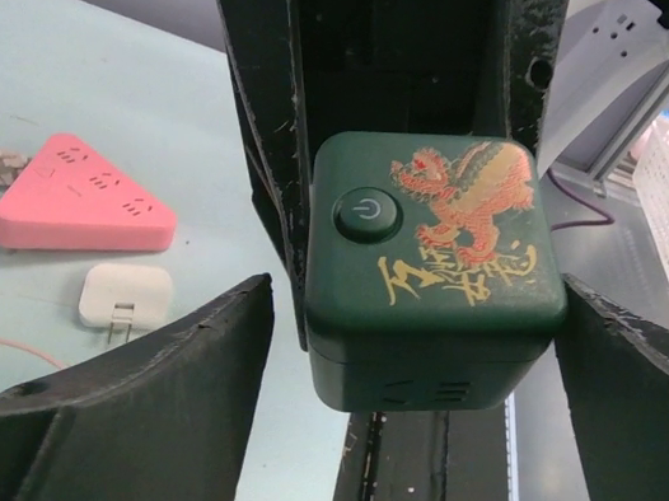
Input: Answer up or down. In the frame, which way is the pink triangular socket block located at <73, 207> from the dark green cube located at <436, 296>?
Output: Up
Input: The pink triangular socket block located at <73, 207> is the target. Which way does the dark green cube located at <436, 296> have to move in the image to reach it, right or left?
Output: Left
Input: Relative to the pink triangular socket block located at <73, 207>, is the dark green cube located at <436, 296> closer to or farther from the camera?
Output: Closer
